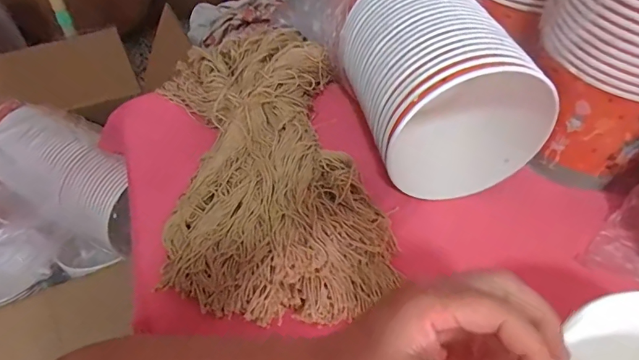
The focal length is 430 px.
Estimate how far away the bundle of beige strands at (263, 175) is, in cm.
46.4
